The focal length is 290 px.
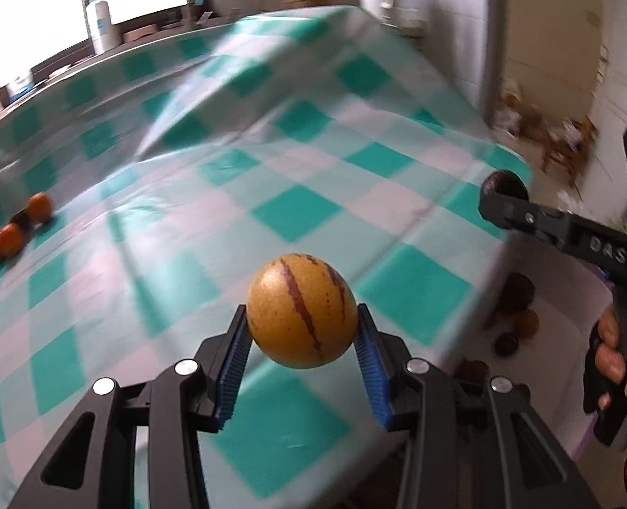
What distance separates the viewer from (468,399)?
0.07 metres

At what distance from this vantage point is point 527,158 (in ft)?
5.63

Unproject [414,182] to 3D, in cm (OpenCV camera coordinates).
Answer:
(9.2, -6.4, 24.4)

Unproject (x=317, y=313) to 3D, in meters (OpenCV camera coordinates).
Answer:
(0.001, 0.020, 0.096)

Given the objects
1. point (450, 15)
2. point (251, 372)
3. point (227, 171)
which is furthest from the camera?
point (450, 15)

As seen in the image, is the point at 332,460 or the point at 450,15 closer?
the point at 332,460

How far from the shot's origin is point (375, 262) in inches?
7.26

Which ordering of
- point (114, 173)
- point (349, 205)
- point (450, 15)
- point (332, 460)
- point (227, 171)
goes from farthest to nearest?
1. point (450, 15)
2. point (114, 173)
3. point (227, 171)
4. point (349, 205)
5. point (332, 460)

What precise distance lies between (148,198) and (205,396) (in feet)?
0.83

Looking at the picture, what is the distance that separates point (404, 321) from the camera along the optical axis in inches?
6.01

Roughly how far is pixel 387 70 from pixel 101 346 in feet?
1.40

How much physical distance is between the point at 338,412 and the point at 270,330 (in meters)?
0.06

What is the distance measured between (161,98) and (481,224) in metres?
0.47

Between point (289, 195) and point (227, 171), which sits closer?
point (289, 195)

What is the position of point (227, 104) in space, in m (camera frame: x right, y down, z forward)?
(-0.110, -0.193, 0.324)

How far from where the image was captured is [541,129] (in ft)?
5.96

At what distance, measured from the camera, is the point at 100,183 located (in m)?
0.30

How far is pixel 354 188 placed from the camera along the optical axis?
24.2cm

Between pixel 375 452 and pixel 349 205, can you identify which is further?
pixel 349 205

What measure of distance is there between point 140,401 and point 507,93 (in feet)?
9.98

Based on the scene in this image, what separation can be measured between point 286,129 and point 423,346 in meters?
0.28

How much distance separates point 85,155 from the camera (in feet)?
1.00

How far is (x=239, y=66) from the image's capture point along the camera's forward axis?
32.7 centimetres
